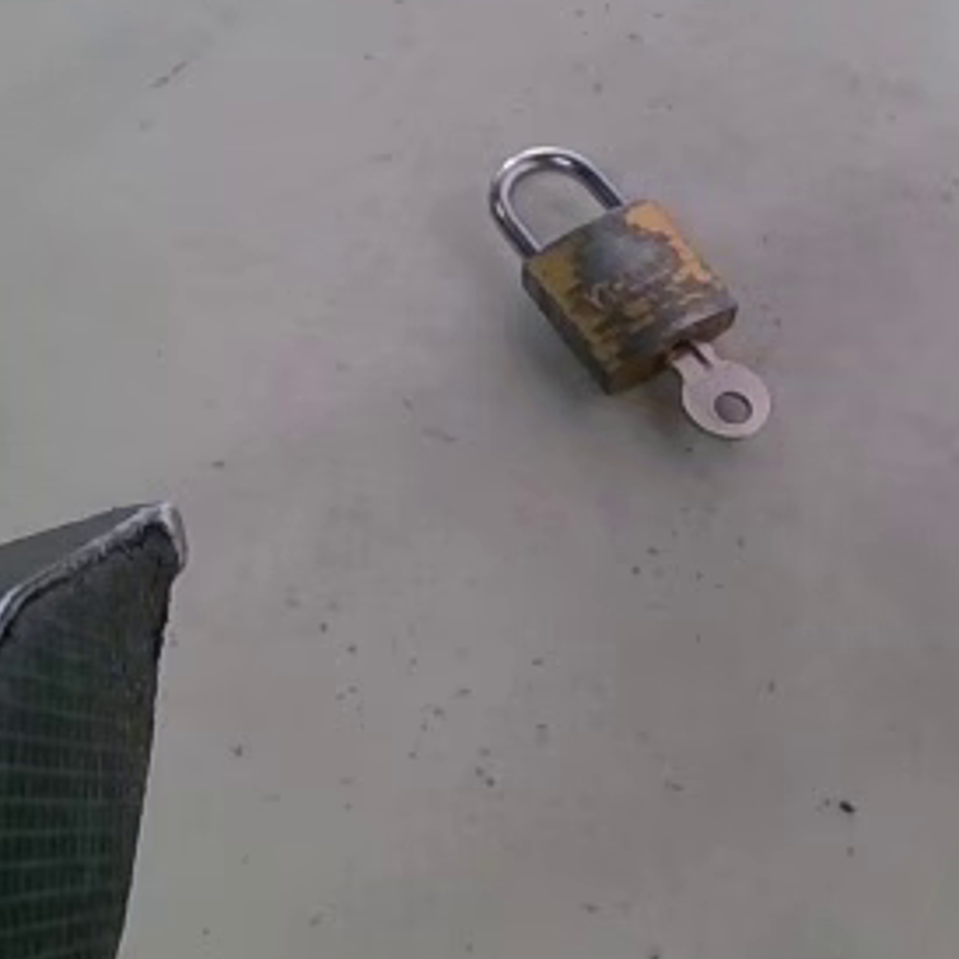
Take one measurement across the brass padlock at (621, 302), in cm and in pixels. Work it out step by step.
Real size ≈ 2.3 cm
Endpoints: (568, 345), (689, 250)
Size in pixels = √((689 − 568)² + (345 − 250)²) = 154 px
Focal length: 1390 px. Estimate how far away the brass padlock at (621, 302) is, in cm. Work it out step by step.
Distance = focal length × real size / size in pixels = 1390 × 2.3 / 154 = 20.8 cm
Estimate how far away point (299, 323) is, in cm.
20.6
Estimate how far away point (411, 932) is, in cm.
16.1
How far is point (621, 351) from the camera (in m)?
0.197
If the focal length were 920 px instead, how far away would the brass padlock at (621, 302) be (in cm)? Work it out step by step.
Distance = focal length × real size / size in pixels = 920 × 2.3 / 154 = 13.7 cm
